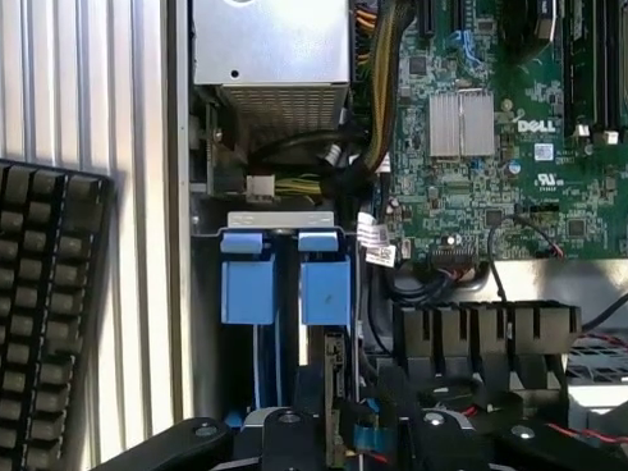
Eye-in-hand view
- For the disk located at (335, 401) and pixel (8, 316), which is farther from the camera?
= pixel (8, 316)
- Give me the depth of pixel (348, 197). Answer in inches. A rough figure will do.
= 12
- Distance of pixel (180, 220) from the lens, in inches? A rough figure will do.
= 8
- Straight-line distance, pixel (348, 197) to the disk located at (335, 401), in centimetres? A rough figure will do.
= 12
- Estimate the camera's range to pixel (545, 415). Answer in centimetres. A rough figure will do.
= 27
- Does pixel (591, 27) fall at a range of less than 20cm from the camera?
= No
